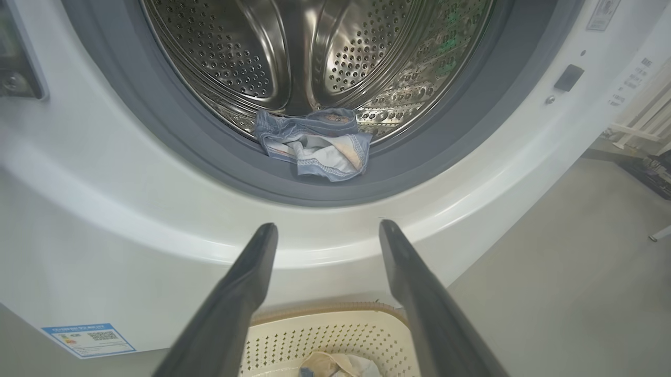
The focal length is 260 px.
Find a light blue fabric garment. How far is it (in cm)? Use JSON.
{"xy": [317, 142], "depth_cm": 27.0}
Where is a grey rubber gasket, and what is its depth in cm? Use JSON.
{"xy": [530, 25], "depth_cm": 20.2}
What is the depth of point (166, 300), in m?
0.265
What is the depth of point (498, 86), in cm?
23.2
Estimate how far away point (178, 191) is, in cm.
19.9
